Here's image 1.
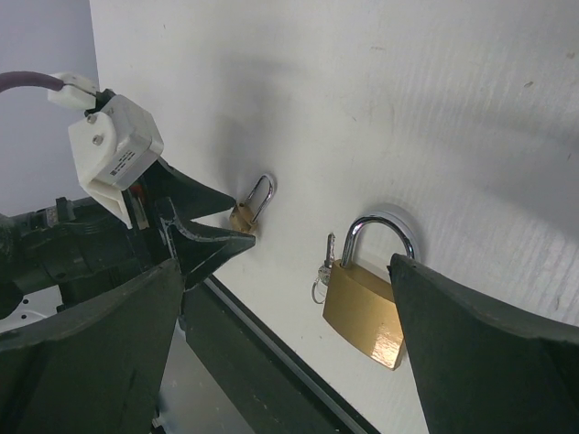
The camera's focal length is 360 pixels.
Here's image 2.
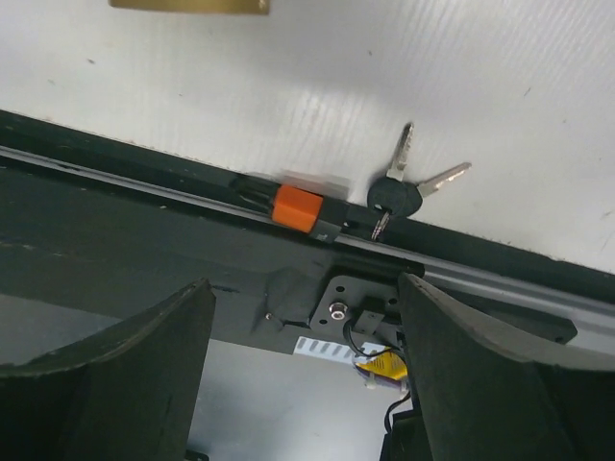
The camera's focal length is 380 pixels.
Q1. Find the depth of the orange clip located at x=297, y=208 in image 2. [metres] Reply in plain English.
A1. That's 0.214 m.

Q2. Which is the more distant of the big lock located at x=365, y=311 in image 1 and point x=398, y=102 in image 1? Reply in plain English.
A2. My answer is the big lock located at x=365, y=311 in image 1.

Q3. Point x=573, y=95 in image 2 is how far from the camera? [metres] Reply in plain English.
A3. Point x=573, y=95 in image 2 sits about 0.179 m away.

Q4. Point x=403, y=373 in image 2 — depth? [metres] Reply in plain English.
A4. Estimated at 0.333 m.

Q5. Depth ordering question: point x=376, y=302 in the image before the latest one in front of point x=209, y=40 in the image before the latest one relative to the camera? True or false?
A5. True.

